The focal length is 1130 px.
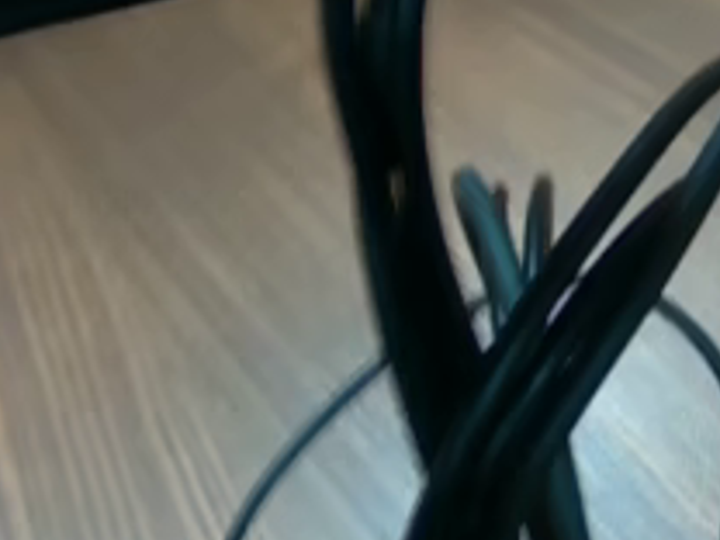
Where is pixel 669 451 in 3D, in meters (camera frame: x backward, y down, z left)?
(-0.384, 0.064, -0.109)

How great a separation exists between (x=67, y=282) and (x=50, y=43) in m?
0.206

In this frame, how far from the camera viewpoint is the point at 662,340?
1.368ft

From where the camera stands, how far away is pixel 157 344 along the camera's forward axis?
0.492m

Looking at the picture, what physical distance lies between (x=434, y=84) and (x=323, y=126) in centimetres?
5.8

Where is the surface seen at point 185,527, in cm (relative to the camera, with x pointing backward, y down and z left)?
(-42.3, 9.8, 6.5)

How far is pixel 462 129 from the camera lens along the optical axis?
1.740 ft

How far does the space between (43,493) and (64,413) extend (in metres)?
0.039

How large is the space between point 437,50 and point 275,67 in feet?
0.290

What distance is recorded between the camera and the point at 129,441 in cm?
46.0

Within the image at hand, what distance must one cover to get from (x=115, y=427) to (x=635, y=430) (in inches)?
8.35

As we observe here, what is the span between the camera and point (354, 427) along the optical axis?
43.1 cm

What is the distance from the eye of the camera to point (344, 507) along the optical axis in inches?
16.06

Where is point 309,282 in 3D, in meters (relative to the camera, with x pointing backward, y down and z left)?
(-0.492, 0.006, 0.020)

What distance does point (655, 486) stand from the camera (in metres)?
0.376

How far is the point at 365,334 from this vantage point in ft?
1.516

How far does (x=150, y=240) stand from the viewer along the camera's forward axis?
21.28 inches
